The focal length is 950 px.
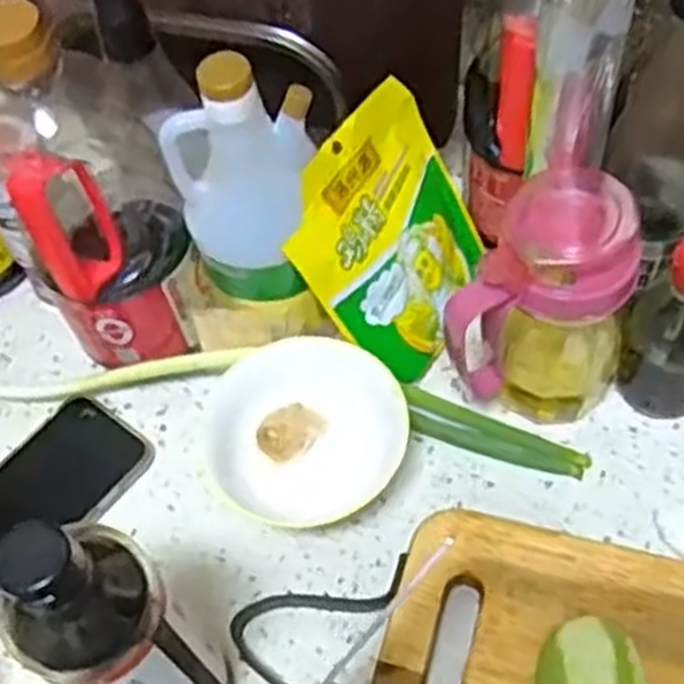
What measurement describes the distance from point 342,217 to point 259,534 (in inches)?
7.89

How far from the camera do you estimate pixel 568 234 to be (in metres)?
0.520

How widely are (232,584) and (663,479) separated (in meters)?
0.273

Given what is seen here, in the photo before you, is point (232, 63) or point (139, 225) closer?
point (232, 63)

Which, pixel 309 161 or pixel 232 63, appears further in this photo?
pixel 309 161

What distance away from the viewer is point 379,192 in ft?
1.924

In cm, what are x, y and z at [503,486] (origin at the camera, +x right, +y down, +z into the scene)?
(10.2, 9.1, 59.1)

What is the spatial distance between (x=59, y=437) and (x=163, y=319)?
22.0 centimetres

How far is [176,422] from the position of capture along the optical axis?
635 mm

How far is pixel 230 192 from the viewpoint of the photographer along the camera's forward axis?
0.549m

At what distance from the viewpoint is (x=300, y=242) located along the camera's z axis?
54.6 centimetres

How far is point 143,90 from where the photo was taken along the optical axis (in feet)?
1.947

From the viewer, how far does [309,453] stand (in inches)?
23.25

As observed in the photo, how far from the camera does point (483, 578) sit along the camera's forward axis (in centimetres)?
53.8

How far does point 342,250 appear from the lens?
56.5 cm

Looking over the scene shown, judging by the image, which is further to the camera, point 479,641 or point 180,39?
point 180,39

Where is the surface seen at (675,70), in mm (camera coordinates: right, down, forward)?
(190, -154, 541)

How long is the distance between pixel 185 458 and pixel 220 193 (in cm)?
17.9

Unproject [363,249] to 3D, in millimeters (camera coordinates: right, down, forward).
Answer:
(13, -56, 575)

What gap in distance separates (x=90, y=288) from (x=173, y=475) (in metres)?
0.132

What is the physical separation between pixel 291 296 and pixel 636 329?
0.214m
